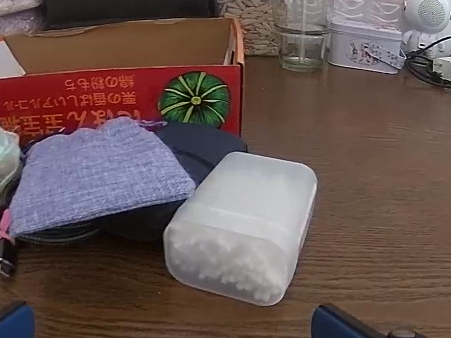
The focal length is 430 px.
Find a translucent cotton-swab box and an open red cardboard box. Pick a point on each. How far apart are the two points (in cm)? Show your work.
Translucent cotton-swab box: at (242, 227), depth ≈ 19.6 cm
Open red cardboard box: at (80, 103), depth ≈ 34.5 cm
Offset across the image ≈ 14.6 cm
Depth offset = 34.5 − 19.6 = 14.9 cm
Straight-line distance = √(offset across the image² + depth offset²) = √(14.6² + 14.9²) = 20.9 cm
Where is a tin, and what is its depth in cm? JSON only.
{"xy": [366, 45], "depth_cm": 51.8}
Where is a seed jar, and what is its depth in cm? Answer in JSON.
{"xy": [250, 14], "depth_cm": 55.4}
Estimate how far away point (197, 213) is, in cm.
20.8
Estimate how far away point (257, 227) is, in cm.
19.5
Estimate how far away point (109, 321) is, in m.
0.208
